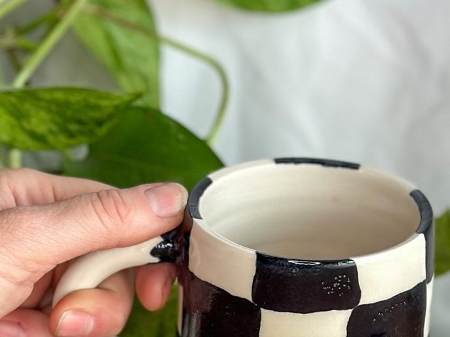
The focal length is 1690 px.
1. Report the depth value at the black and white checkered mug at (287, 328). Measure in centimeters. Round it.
54 cm.
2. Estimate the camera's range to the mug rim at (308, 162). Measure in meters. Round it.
0.60 m.
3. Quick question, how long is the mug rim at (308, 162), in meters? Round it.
0.08 m.
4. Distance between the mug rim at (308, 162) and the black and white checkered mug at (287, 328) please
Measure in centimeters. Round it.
9 cm.
